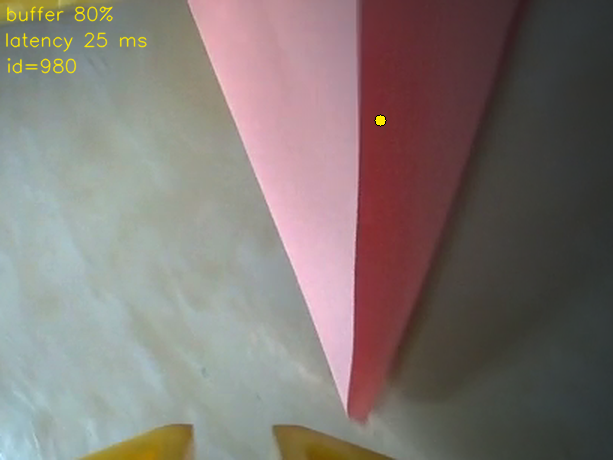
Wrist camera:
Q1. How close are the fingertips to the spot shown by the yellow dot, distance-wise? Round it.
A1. Approximately 7 cm.

